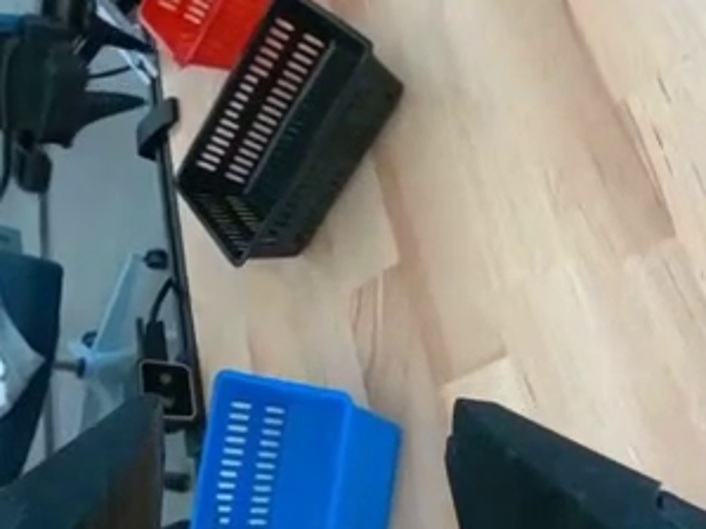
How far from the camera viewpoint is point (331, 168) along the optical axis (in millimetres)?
481

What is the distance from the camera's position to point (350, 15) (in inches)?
20.98

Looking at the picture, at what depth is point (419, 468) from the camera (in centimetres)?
41.6

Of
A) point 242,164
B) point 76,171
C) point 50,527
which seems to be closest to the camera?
point 50,527

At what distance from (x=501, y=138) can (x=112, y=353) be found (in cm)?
172.0

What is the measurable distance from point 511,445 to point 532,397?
11.94 inches

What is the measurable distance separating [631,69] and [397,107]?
144 millimetres

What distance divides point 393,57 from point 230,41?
14.7cm

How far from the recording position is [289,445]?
47.7cm

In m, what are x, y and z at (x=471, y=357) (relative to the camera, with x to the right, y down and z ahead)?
(0.060, 0.049, 0.410)

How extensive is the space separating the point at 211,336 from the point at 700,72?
35.4cm

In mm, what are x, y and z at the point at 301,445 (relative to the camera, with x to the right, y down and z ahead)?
(-33, 112, 470)

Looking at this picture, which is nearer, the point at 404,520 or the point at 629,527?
the point at 629,527

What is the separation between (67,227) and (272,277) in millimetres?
2265

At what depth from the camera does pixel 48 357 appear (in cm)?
158.4

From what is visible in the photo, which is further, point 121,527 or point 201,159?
point 201,159

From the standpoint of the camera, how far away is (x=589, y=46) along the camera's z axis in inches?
15.91

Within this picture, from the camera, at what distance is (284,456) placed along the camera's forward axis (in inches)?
18.77

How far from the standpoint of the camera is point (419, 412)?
16.71 inches

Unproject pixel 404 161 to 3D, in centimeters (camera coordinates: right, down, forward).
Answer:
(2.9, -6.1, 47.1)

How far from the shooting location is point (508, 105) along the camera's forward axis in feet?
1.41

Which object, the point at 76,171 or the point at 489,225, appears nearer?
the point at 489,225

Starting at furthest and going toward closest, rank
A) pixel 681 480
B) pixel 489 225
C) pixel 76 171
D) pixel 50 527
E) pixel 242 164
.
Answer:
pixel 76 171
pixel 242 164
pixel 489 225
pixel 681 480
pixel 50 527
